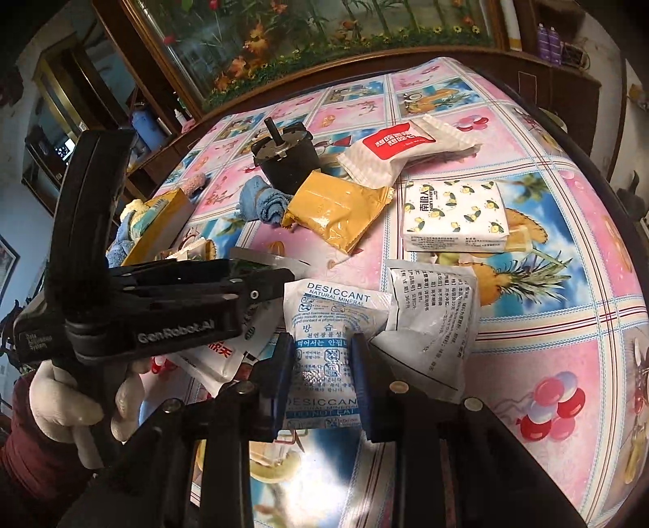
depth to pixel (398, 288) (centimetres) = 12
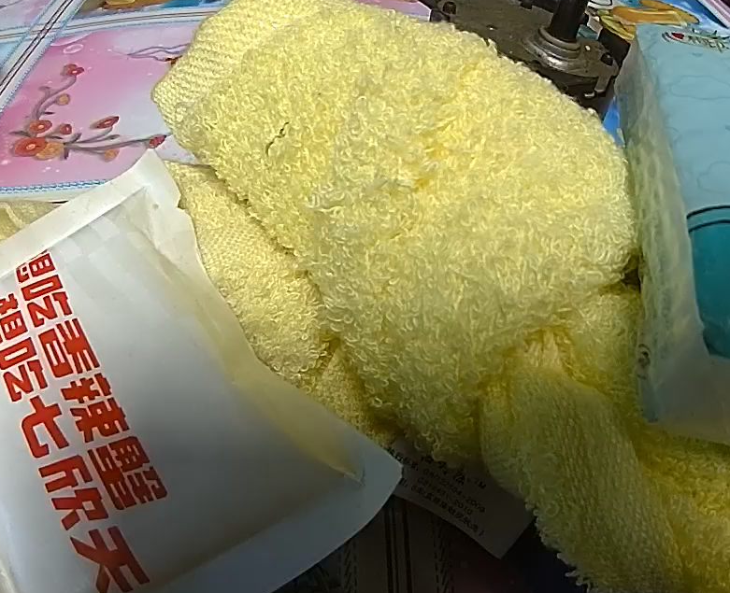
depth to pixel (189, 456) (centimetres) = 7
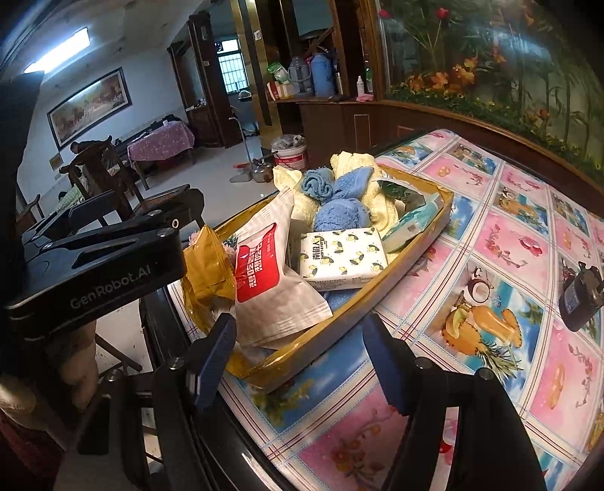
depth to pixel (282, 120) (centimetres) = 187
